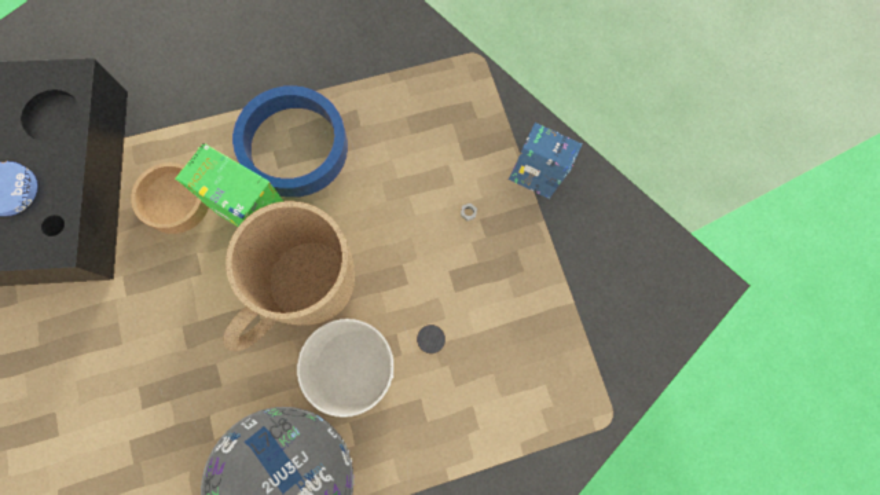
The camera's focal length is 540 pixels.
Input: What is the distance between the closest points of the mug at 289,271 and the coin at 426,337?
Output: 6 cm
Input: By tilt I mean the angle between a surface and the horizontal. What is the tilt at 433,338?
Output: 0°
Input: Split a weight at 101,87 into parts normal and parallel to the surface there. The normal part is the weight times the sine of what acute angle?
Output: 0°
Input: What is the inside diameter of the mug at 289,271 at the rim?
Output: 7 cm
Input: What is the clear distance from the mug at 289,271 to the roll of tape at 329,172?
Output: 4 cm
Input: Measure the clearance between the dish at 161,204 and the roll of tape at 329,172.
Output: 3 cm
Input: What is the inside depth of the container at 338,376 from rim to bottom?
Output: 5 cm
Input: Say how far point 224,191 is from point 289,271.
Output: 9 cm
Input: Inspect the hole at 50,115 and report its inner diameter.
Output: 4 cm
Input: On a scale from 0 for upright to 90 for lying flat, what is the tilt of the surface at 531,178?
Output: 0°
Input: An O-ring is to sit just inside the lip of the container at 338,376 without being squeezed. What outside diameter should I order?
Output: 6 cm
